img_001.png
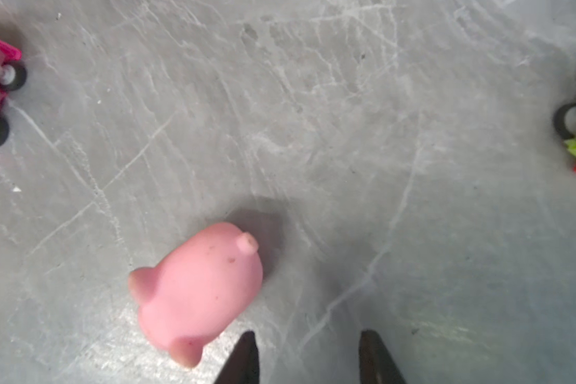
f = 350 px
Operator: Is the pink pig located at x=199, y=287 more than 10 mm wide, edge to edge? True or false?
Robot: true
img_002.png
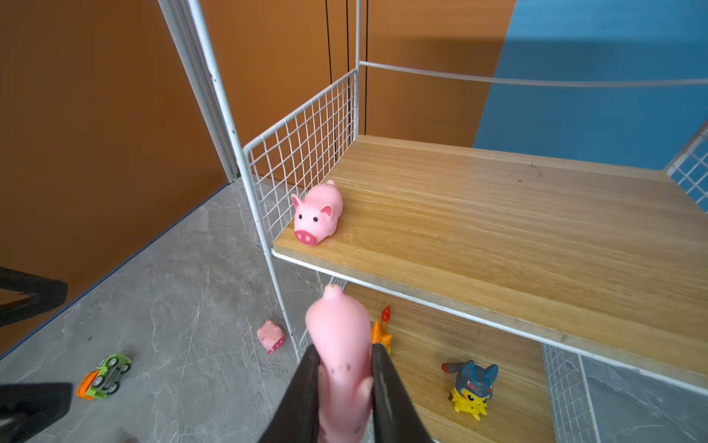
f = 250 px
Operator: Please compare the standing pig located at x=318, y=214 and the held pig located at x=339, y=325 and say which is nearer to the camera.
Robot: the held pig
